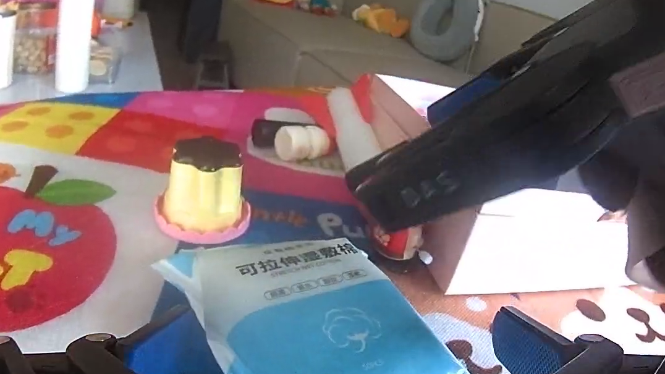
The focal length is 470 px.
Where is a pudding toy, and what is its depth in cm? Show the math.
Location: (204, 185)
Opposite edges: (165, 190), (241, 190)
Size in the image = 241 - 165 = 76 px
Actual size ≈ 4.1 cm
Depth = focal length × actual size / size in the image = 470 × 4.1 / 76 = 25.4 cm
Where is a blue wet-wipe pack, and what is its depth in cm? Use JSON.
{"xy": [335, 332], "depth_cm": 14.0}
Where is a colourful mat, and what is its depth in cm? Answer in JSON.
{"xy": [2, 258], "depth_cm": 18.2}
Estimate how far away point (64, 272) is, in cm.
19.0
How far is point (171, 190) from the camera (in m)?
0.237
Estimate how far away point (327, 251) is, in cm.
17.3
